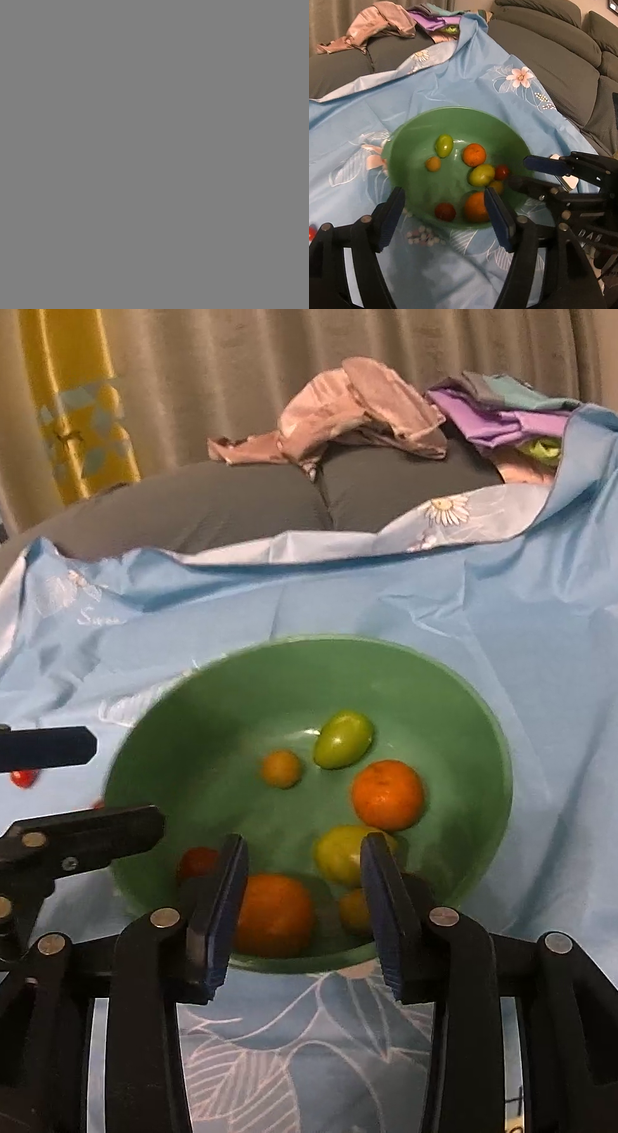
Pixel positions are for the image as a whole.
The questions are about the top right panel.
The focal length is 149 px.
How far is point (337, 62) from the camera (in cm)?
32.2
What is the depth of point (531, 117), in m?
0.41
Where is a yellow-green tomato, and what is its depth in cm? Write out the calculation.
Location: (482, 175)
Opposite edges: (469, 175), (494, 175)
Span in the image = 494 - 469 = 25 px
Actual span ~ 4.1 cm
Distance = focal length * actual span / span in the image = 149 * 4.1 / 25 = 24.4 cm
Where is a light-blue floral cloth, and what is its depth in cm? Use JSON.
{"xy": [324, 129], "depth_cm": 31.6}
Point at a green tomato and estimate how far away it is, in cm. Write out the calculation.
Location: (444, 145)
Opposite edges: (444, 134), (444, 157)
Span in the image = 157 - 134 = 23 px
Actual span ~ 4.3 cm
Distance = focal length * actual span / span in the image = 149 * 4.3 / 23 = 27.9 cm
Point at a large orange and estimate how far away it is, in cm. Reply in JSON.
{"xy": [476, 206], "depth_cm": 18.8}
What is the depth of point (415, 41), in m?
0.46
